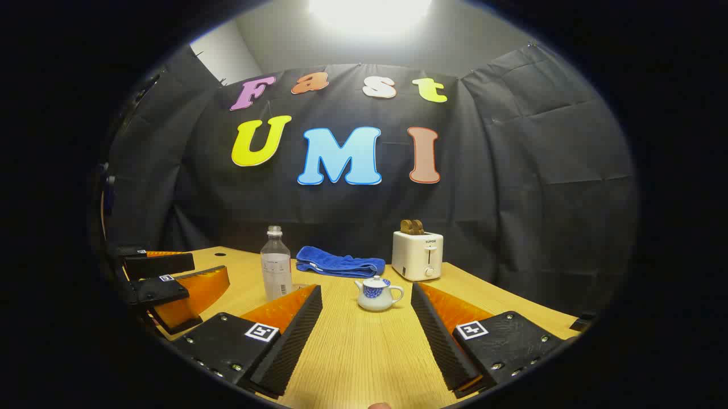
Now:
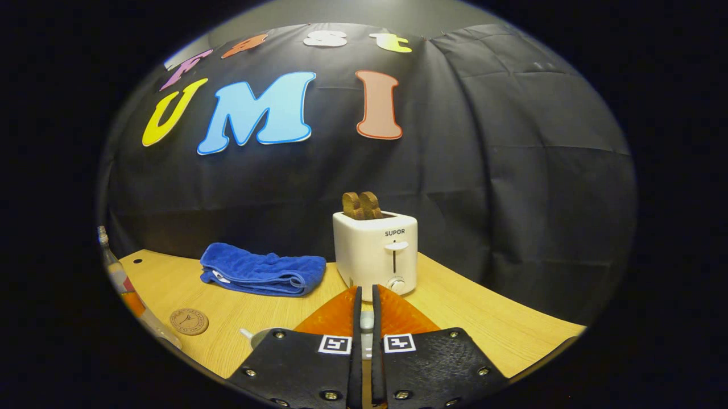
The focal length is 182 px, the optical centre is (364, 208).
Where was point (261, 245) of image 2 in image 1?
[339, 250]
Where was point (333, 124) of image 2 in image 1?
[394, 172]
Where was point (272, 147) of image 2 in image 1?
[355, 186]
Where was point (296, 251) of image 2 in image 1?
[365, 255]
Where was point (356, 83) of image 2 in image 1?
[408, 138]
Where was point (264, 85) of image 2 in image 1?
[344, 135]
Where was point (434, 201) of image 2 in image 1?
[459, 227]
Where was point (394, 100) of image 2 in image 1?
[435, 151]
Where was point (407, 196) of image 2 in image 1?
[441, 223]
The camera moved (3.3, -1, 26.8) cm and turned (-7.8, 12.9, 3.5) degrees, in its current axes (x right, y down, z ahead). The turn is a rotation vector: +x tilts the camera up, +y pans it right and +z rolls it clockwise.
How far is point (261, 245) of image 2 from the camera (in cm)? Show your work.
Match in image 1: (339, 250)
Lens distortion: too large to triangulate
Depth by eye ~ 43.0 cm
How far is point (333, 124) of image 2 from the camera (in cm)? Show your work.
Match in image 1: (394, 172)
Lens distortion: too large to triangulate
Depth by eye ~ 45.2 cm
